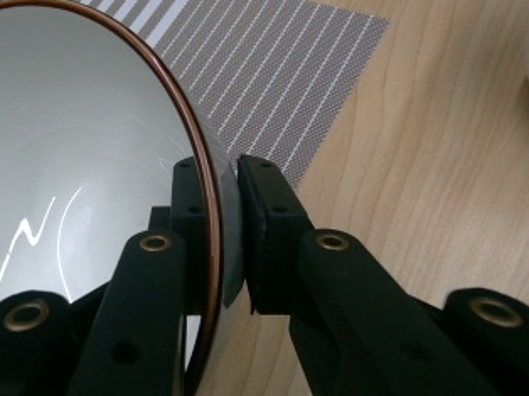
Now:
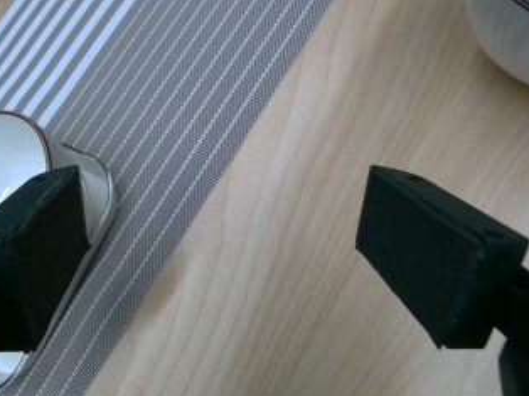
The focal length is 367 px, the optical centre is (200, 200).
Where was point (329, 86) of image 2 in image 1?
[386, 121]
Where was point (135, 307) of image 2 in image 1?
hidden
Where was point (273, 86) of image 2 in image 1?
[331, 117]
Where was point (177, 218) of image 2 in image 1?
hidden
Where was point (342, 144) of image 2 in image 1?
[406, 175]
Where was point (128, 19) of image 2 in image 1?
[167, 40]
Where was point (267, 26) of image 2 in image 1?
[317, 59]
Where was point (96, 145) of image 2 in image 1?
hidden
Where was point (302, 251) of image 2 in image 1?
hidden
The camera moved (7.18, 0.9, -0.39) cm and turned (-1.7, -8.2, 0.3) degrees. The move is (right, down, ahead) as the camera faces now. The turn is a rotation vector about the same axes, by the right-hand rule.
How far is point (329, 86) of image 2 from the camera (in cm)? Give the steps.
In image 1: (386, 121)
Lens distortion: small
Without the rotation = (386, 121) rotated by (1.7, 8.2, -0.3) degrees = (459, 101)
Parallax in x = 459 - 329 = 130 px
Pixels from centre = 459 - 200 = 259 px
Depth = (focal length · move right - pixels from centre · move ahead) / parallax = (367 · 7.18 - 259 · (-0.39)) / 130 = (2635.06 - (-101.01)) / 130 = 2736.07 / 130 = 21.0 cm
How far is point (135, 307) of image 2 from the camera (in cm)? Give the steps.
In image 1: hidden, so can't triangulate
Depth ≈ 20.7 cm
